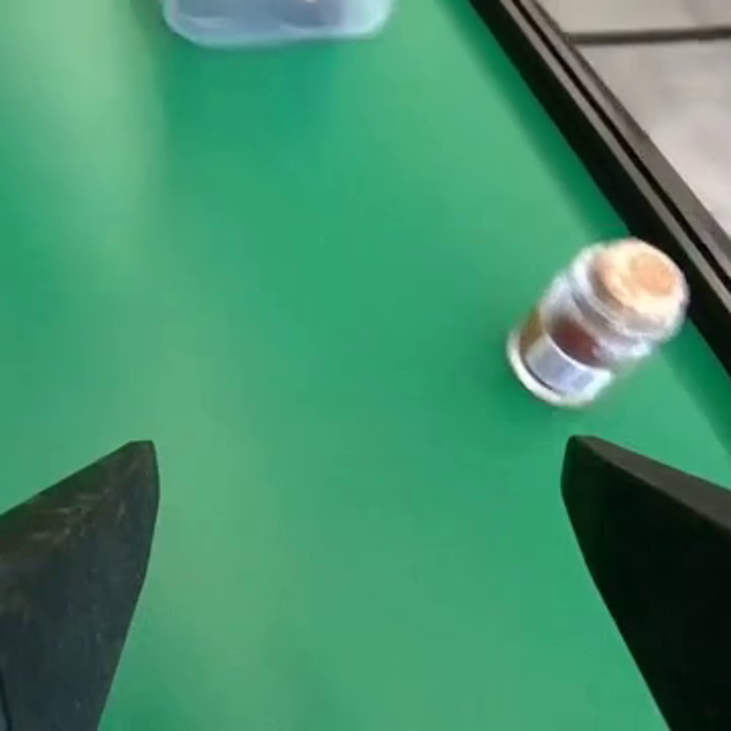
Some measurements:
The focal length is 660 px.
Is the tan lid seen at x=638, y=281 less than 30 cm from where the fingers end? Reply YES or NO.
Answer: YES
